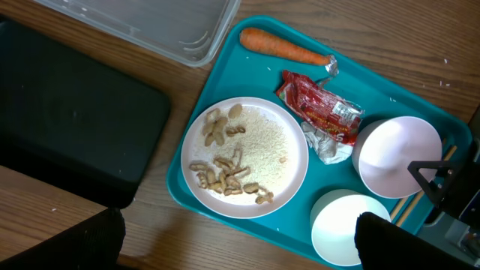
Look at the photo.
Question: If the camera swivels sideways, in which direction, left or right, does the red wrapper at <331, 113> get centred before it is lost?
Answer: Right

Question: Scanning upward from the bottom edge of the image, which of the red wrapper at <331, 113> or the carrot at <262, 42> do you hit last?
Answer: The carrot

